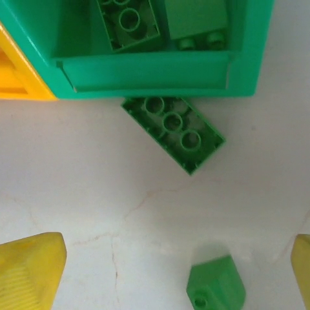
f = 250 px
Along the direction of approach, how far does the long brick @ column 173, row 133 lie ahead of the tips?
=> That'd be 8.3 cm.
